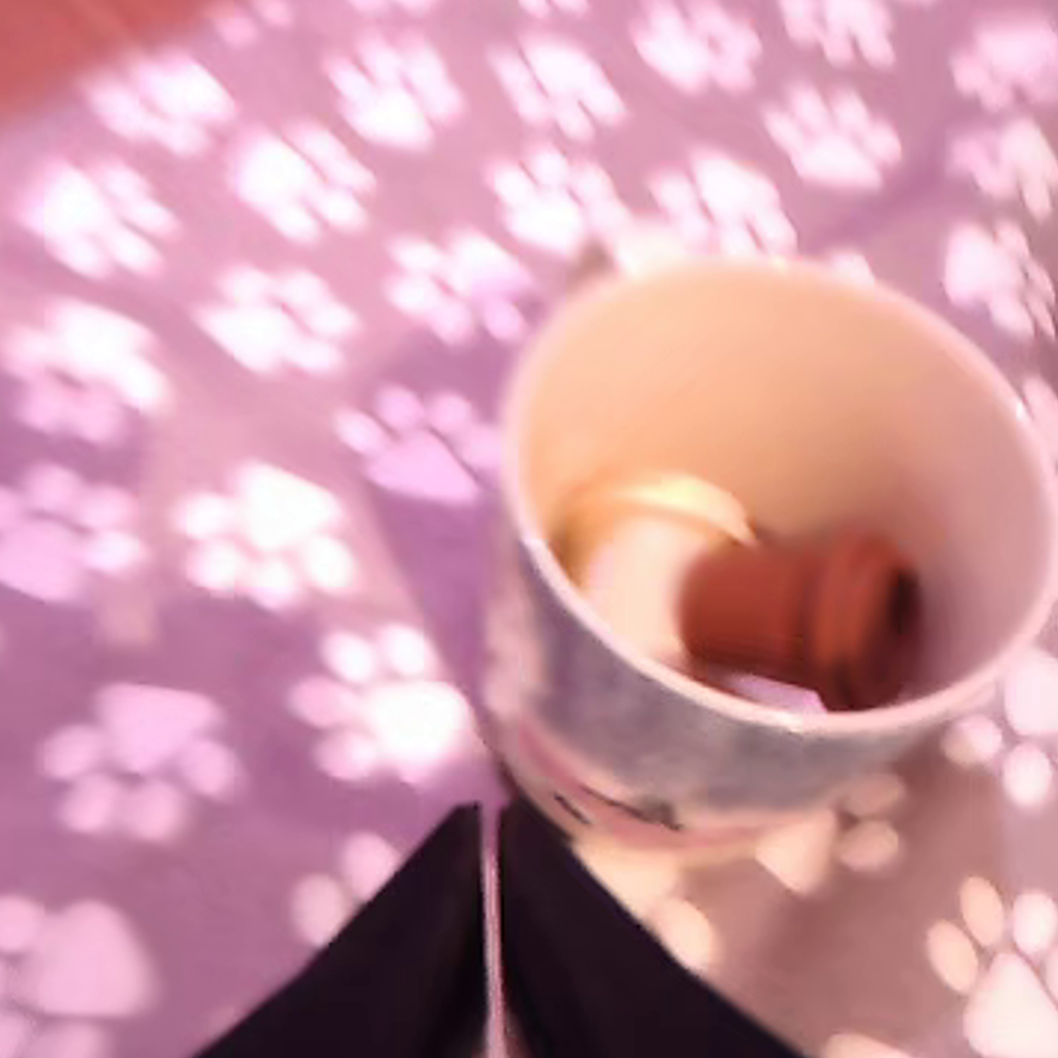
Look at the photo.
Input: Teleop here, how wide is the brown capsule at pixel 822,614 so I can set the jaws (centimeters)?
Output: roughly 2.4 centimeters
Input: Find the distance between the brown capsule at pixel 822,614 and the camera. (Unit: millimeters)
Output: roughly 210 millimeters
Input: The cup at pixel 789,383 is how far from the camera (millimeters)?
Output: roughly 230 millimeters
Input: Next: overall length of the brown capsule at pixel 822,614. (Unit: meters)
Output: roughly 0.039 meters
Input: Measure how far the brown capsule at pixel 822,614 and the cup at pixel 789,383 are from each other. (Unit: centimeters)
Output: roughly 4.4 centimeters
